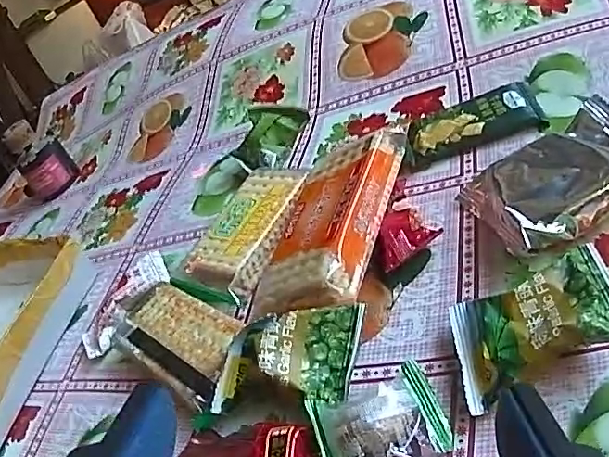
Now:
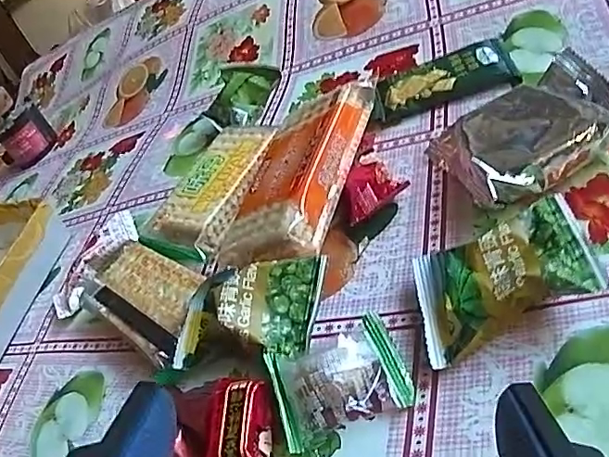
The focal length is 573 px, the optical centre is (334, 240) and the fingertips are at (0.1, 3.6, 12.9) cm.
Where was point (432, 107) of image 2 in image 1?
[461, 151]
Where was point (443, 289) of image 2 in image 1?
[480, 337]
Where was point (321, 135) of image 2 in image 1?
[355, 182]
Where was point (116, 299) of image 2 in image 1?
[149, 342]
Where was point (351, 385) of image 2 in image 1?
[392, 431]
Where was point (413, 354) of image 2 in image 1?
[451, 400]
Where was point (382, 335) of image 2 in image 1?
[420, 381]
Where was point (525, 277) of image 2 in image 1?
[561, 327]
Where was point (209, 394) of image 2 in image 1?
[249, 439]
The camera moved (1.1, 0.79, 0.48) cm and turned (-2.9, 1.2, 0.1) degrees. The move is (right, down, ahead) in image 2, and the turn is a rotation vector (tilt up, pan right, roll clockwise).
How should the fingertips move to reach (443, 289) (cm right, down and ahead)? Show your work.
Match in image 1: (480, 337)
Lens distortion: too large to triangulate
Estimated depth ≈ 21.3 cm
Right of the camera = (x - centre x) · depth / focal length = (443 - 334) · 21.3 / 573 = 4.1 cm
Down from the camera = (y - centre y) · depth / focal length = (289 - 240) · 21.3 / 573 = 1.8 cm
From the fingertips = (right, down, depth) - fingertips = (4.1, 1.8, 21.3) - (0.1, 3.6, 12.9) = (4.0, -1.8, 8.4) cm
If I closed now, would that point be between the fingertips? no
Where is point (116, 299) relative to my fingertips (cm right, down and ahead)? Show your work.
Match in image 1: (149, 342)
Lens distortion: too large to triangulate
Estimated depth ≈ 27.9 cm
Right of the camera ≈ -11.3 cm
Down from the camera ≈ 3.1 cm
From the fingertips = (right, down, depth) - fingertips = (-11.3, 3.1, 27.9) - (0.1, 3.6, 12.9) = (-11.4, -0.5, 15.0) cm
If I closed now, would that point be between the fingertips? no
